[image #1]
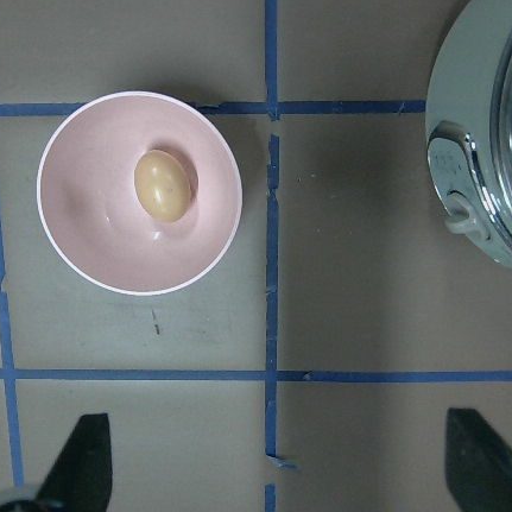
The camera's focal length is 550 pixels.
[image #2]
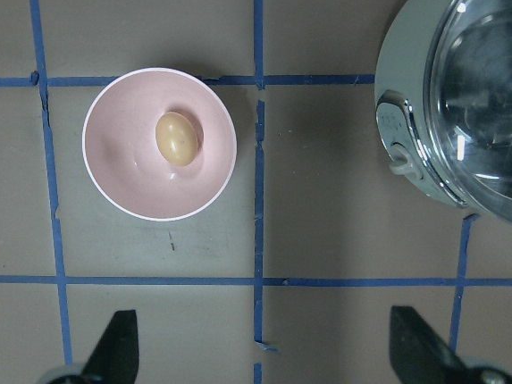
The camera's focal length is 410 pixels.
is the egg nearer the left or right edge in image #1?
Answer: Left
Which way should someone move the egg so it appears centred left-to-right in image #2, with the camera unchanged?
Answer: Right
